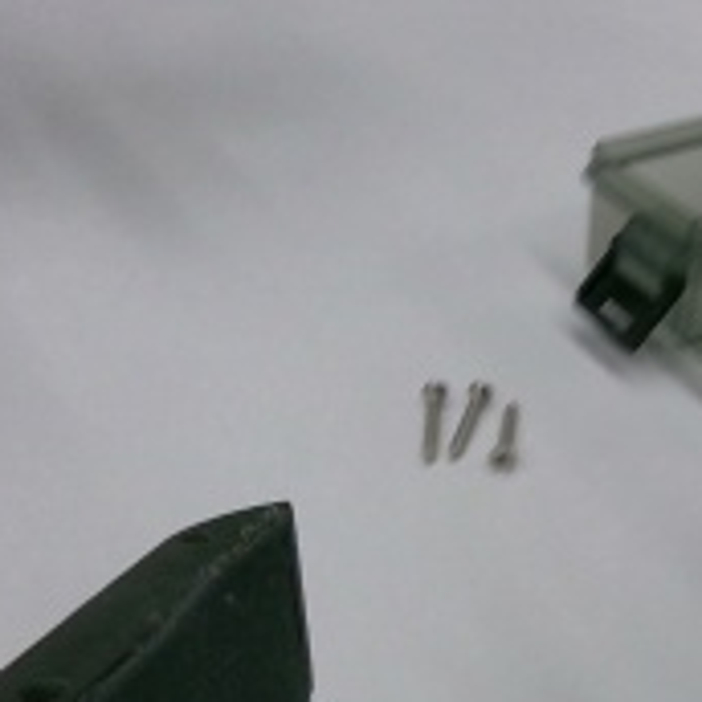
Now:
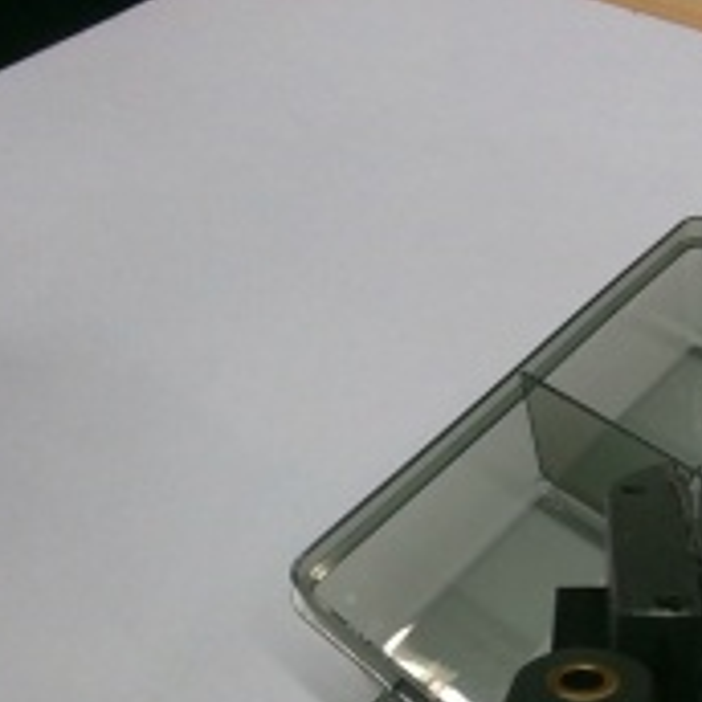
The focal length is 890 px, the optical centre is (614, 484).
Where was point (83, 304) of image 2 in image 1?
[408, 70]
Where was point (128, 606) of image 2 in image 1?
[429, 210]
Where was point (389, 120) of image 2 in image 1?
[638, 35]
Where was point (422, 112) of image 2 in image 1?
[662, 36]
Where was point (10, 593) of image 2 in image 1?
[348, 186]
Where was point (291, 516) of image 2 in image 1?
[544, 198]
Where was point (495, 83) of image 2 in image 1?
out of view
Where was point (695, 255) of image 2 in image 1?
out of view
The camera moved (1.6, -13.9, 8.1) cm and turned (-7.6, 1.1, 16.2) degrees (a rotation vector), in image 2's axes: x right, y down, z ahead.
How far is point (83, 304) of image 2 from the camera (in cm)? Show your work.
Match in image 1: (408, 70)
Lens distortion: small
With the camera's turn undone = (408, 70) rotated by (7.6, -1.1, -16.2) degrees = (242, -1)
Shift in y = -1 - 304 = -305 px
Pixels from centre = -1 - 484 = -485 px
Depth = (focal length × move down - pixels from centre × move ahead) / shift = (890 × (-13.9) - (-485) × 8.1) / (-305) = (-12371 - (-3928.5)) / (-305) = -8442.5 / (-305) = 27.7 cm
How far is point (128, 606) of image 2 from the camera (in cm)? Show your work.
Match in image 1: (429, 210)
Lens distortion: small
With the camera's turn undone = (429, 210) rotated by (7.6, -1.1, -16.2) degrees = (312, 144)
Shift in y = 144 - 606 = -462 px
Pixels from centre = 144 - 484 = -340 px
Depth = (focal length × move down - pixels from centre × move ahead) / shift = (890 × (-13.9) - (-340) × 8.1) / (-462) = (-12371 - (-2754)) / (-462) = -9617 / (-462) = 20.8 cm
